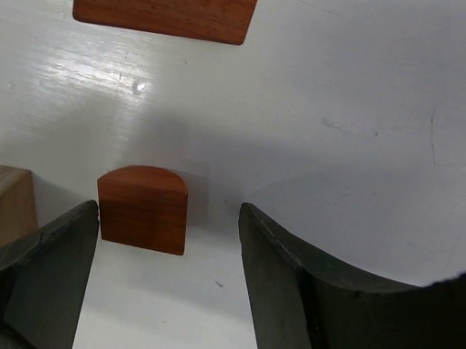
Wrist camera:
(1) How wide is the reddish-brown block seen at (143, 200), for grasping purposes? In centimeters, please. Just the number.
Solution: 3.5
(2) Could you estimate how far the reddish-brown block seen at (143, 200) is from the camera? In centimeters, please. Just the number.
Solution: 13.8
